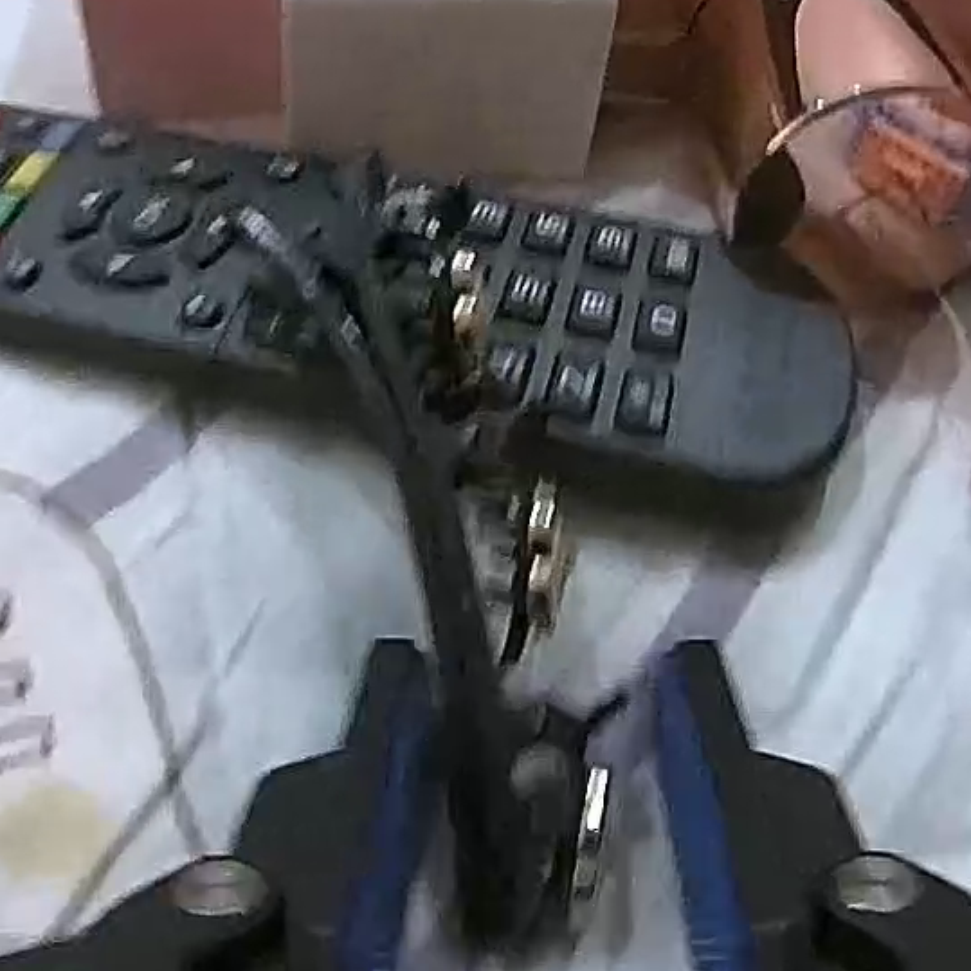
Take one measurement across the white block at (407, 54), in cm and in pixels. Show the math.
Real size ≈ 4.8 cm
Edge pixels: (283, 54), (608, 54)
Size in pixels = 608 - 283 = 325 px
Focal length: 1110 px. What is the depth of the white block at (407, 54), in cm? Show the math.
Depth = focal length · real size / size in pixels = 1110 · 4.8 / 325 = 16.4 cm
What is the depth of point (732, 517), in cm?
13.3
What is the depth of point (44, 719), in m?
0.108
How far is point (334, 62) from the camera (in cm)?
15.4
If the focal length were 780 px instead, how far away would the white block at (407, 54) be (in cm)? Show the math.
Depth = focal length · real size / size in pixels = 780 · 4.8 / 325 = 11.5 cm
